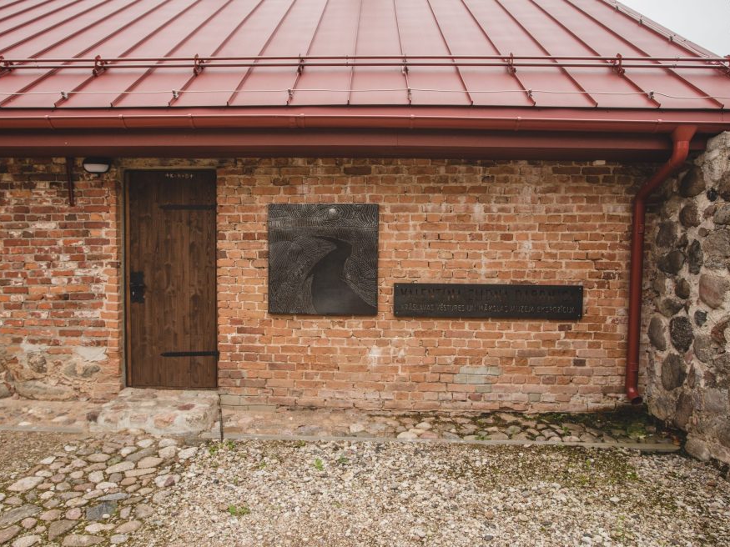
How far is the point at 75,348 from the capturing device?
13.2ft

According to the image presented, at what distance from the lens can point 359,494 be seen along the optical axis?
9.41ft

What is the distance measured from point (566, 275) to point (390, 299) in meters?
1.57

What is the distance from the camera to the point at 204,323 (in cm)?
419

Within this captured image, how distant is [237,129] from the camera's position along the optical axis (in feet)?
11.4

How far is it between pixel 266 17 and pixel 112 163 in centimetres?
253

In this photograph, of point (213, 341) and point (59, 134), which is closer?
point (59, 134)

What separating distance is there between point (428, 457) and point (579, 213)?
8.00 ft

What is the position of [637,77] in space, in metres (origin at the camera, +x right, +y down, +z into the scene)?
(2.36, -1.70, 3.95)

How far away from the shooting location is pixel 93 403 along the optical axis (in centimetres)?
400

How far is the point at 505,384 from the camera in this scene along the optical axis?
4032 mm

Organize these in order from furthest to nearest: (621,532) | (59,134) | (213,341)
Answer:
(213,341) → (59,134) → (621,532)

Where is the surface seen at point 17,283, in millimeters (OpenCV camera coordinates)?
(-3207, 89, 3990)

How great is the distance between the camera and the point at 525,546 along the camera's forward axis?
2472 mm

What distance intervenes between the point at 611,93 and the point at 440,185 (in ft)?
4.98

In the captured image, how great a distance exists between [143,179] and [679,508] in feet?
15.8

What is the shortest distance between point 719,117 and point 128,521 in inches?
192

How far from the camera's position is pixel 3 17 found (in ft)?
16.9

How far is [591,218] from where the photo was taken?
3.97 metres

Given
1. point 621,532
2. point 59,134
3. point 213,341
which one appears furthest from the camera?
point 213,341

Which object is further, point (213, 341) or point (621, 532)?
point (213, 341)

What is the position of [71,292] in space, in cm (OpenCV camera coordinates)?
(-270, 17, 400)
